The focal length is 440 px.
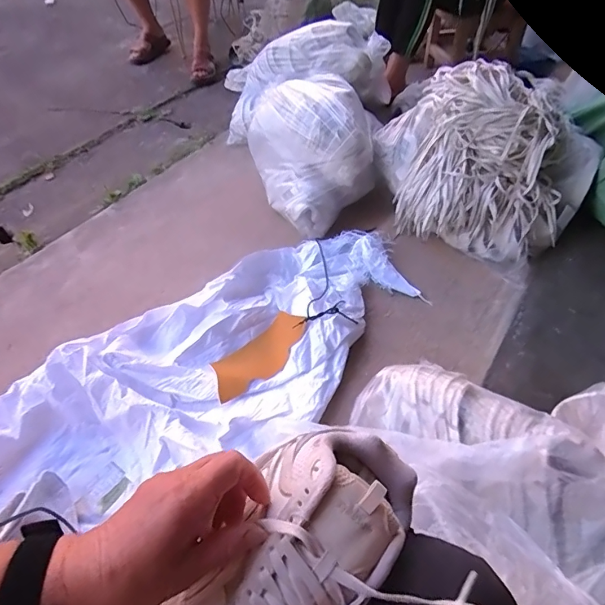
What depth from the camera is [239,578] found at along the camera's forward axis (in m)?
0.304

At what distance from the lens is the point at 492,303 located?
103.0 cm

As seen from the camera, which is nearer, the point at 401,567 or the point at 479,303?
the point at 401,567

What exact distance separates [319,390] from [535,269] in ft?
2.151

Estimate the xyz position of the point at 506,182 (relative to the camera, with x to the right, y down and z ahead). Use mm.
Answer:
(493, -290, 1059)

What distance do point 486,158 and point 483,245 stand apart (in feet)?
0.684

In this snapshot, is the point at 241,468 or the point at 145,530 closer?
the point at 145,530

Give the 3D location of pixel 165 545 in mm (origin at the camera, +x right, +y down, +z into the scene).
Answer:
(-83, 148, 266)

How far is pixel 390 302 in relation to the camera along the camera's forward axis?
104.1cm

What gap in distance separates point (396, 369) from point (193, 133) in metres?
1.518

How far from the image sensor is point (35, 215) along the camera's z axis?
1.478 meters

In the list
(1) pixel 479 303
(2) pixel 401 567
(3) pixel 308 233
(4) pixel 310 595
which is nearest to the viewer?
(4) pixel 310 595

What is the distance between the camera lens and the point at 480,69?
1087 mm

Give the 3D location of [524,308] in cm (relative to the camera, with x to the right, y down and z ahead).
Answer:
(50.9, 1.5, 100.8)

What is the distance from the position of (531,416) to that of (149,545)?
0.601m

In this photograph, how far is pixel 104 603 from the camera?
25.6cm

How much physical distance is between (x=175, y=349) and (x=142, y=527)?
731 millimetres

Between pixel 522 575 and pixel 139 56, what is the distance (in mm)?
2755

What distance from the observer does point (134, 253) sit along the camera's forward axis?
1.237 metres

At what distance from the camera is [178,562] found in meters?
0.273

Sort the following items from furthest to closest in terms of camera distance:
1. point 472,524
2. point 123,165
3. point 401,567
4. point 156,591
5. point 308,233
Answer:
point 123,165
point 308,233
point 472,524
point 401,567
point 156,591

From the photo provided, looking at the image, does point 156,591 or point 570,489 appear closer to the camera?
point 156,591

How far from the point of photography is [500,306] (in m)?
1.026
